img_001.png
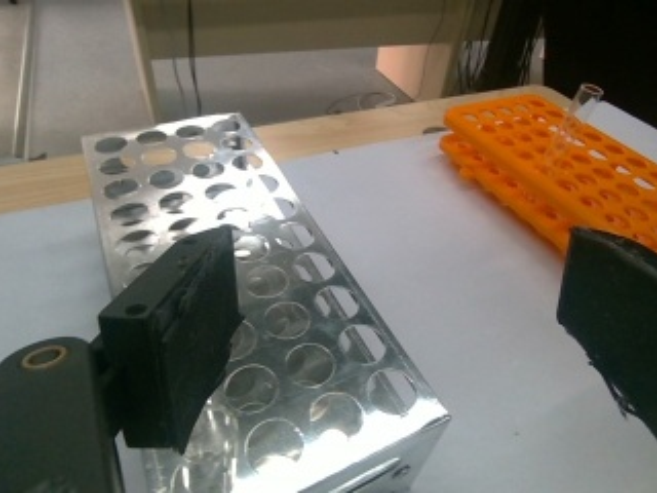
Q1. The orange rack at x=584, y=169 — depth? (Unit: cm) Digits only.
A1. 34.1

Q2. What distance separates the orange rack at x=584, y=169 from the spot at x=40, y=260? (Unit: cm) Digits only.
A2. 40.0

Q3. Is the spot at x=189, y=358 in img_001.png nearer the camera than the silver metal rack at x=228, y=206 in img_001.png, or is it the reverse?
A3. spot at x=189, y=358 in img_001.png

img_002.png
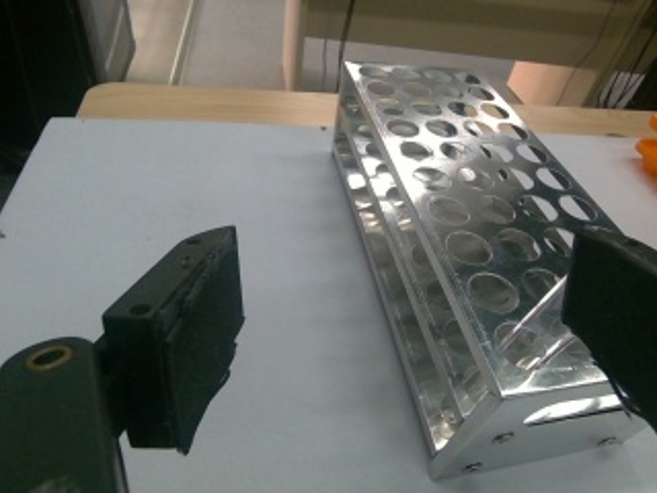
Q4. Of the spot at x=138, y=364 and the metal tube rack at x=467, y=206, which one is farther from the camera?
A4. metal tube rack at x=467, y=206

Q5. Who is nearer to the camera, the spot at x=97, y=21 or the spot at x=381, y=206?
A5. spot at x=381, y=206

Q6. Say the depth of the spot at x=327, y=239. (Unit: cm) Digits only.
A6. 27.9

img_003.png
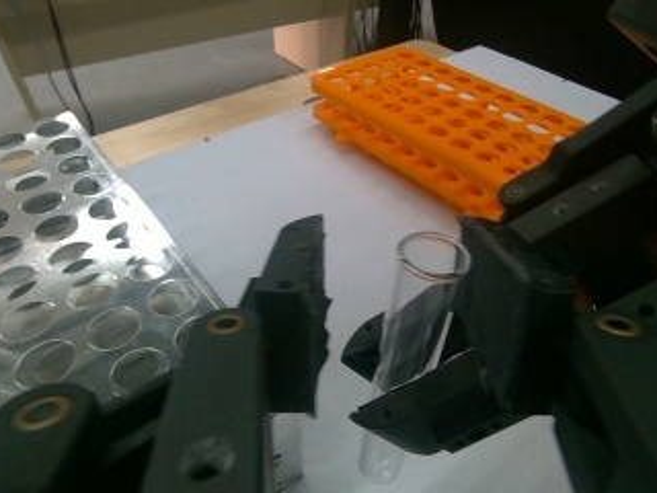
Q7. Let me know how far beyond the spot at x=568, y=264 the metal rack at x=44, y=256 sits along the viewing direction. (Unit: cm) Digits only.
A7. 8.2

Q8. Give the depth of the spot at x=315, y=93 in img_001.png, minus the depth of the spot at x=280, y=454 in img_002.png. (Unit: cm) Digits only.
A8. 185.6

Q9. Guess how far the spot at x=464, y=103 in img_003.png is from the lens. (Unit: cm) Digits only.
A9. 35.5

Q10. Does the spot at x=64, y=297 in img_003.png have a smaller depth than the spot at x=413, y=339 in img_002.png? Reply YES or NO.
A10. YES.

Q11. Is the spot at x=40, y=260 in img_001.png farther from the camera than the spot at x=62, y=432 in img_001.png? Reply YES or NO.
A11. YES.

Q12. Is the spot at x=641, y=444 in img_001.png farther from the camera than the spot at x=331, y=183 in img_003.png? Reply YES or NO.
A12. NO.

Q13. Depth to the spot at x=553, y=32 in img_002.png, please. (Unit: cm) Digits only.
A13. 143.9

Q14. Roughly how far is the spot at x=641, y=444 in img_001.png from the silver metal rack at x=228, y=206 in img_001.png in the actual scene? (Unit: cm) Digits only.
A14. 25.8

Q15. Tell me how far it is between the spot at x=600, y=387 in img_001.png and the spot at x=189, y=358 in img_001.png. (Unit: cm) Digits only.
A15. 26.7

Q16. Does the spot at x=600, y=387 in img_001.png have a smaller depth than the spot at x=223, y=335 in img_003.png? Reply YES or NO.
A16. NO.

